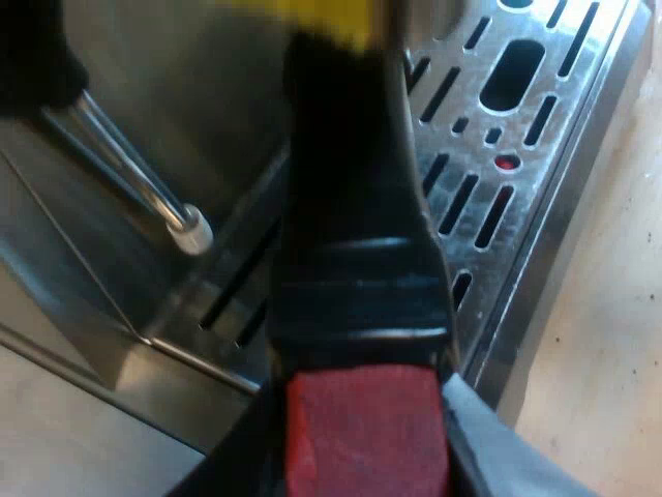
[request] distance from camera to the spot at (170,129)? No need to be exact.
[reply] 8 inches
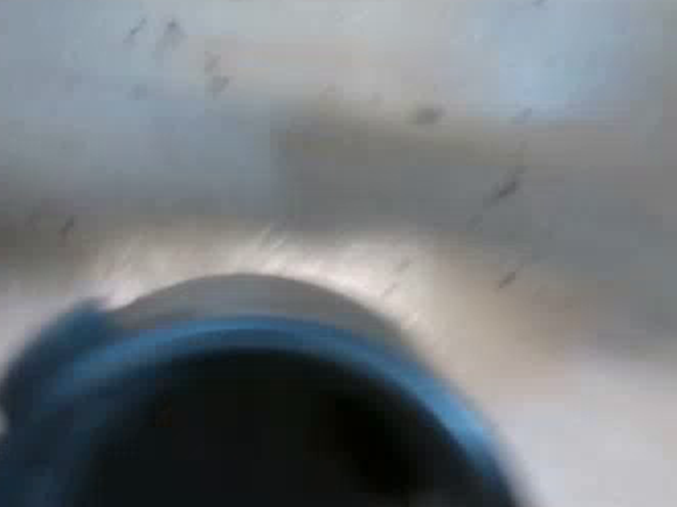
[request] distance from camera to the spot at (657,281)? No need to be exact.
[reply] 9 inches
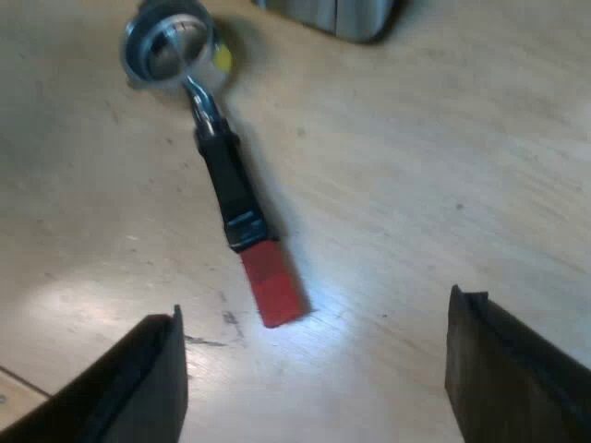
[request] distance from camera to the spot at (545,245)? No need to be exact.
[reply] 12 inches
